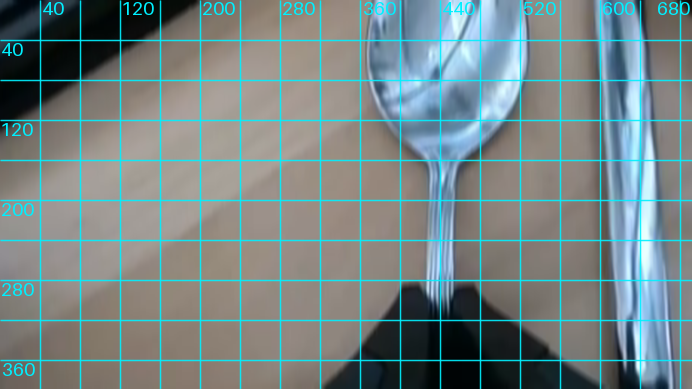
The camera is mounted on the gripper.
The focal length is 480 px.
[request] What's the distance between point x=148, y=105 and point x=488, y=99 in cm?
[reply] 8.4
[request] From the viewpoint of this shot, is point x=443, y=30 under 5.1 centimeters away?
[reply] No
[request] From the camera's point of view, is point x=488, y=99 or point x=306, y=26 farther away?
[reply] point x=306, y=26
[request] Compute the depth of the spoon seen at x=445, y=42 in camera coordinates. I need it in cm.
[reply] 10.5
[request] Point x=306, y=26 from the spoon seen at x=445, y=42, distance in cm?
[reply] 3.6
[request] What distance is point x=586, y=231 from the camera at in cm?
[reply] 9.2
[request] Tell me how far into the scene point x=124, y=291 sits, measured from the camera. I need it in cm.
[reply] 11.3
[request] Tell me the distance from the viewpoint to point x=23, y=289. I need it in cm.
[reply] 12.0
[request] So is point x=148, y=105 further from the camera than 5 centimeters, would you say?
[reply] Yes
